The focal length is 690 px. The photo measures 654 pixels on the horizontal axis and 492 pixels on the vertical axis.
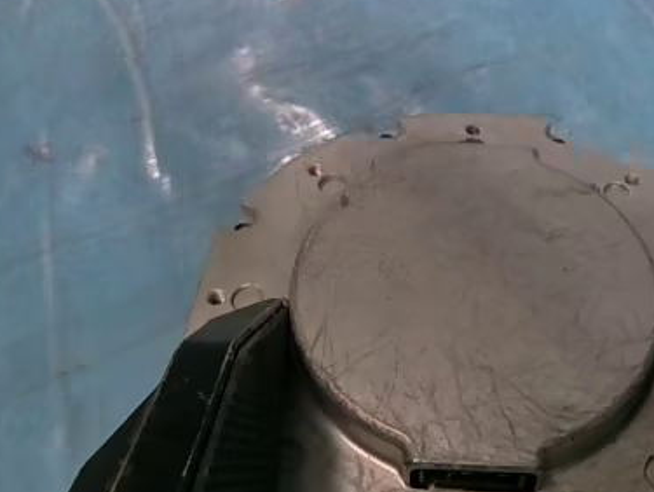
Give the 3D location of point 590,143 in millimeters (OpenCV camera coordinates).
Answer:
(66, -25, 168)

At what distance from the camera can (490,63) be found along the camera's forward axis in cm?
19.1

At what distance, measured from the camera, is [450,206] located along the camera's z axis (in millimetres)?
106

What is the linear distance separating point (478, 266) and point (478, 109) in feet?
0.311

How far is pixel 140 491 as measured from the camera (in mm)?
63

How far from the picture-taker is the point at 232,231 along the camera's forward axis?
0.117 metres

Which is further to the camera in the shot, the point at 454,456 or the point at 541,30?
the point at 541,30

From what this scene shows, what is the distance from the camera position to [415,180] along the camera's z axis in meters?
0.110

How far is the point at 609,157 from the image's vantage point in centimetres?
11.9

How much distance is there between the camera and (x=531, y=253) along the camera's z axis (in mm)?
99

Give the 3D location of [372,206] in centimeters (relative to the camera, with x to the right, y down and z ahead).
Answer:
(0.7, -0.6, 10.8)

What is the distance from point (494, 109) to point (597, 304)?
100 millimetres

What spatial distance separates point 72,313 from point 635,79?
15.6cm

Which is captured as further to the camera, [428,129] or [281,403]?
[428,129]

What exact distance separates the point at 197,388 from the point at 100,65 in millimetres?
180

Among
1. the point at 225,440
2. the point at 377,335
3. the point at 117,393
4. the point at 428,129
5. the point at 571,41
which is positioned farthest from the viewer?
the point at 571,41

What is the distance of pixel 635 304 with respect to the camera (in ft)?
0.303
